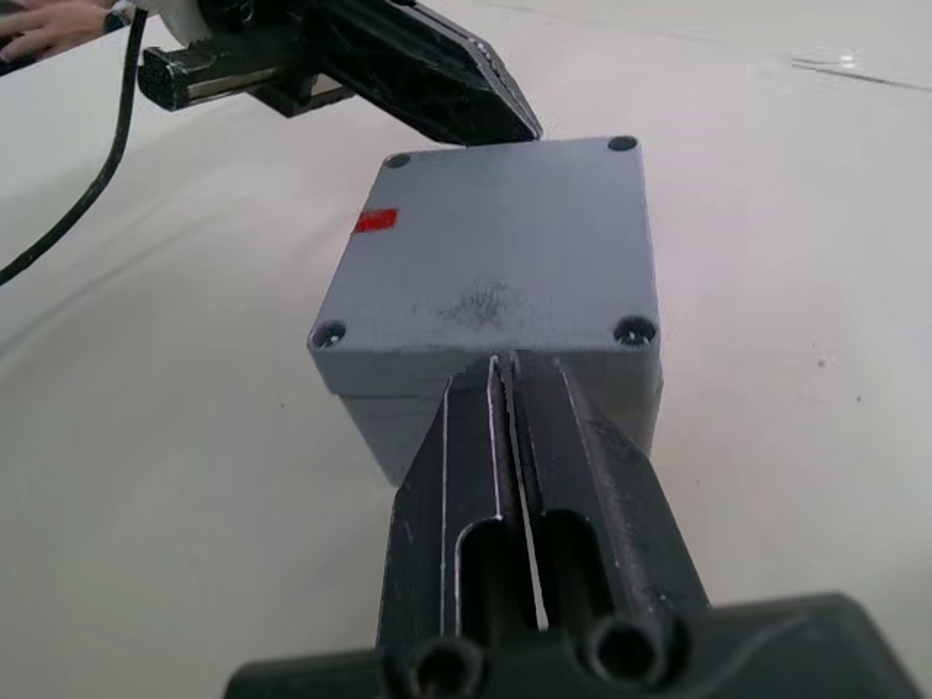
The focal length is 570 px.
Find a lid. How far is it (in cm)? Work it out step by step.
Pixel: (495, 249)
Edges: (338, 268), (651, 266)
Size in the image = √((651 - 338)² + (268 - 266)²) = 313 px
Actual size ≈ 6.4 cm
Depth = focal length · actual size / size in the image = 570 · 6.4 / 313 = 11.7 cm
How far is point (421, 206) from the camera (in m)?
0.132
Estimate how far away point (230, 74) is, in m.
0.135
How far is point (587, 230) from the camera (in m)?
0.120
